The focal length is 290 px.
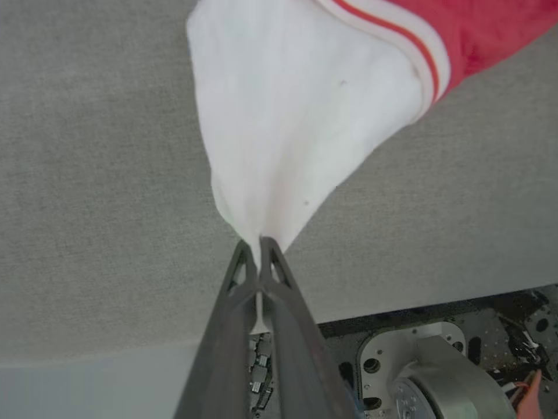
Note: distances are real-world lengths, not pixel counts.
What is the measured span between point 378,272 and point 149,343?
0.180 m

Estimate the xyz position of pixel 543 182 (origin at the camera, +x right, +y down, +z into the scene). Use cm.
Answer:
(17.5, -1.8, 19.2)

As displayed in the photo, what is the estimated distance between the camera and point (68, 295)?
8.01 inches

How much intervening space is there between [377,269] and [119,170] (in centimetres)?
18.7

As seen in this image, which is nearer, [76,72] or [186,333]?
[76,72]

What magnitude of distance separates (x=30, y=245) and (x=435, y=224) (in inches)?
11.16

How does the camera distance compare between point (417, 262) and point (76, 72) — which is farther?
point (417, 262)

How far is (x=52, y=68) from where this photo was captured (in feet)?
0.530

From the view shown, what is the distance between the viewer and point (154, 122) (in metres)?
0.169

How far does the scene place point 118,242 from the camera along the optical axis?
0.625ft

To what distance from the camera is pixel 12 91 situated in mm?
164

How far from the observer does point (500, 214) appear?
0.197m

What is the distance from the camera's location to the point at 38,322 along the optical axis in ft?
0.684

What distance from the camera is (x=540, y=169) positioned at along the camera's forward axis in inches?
7.46

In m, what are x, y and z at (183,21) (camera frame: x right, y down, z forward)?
(-0.055, -0.109, 0.157)

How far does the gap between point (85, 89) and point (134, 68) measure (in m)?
0.034

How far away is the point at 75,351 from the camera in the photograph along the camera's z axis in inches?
8.44

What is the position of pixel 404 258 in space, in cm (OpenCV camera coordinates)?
(8.7, 3.4, 20.5)

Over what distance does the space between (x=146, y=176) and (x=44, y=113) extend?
7.6cm

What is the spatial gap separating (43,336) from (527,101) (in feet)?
1.247
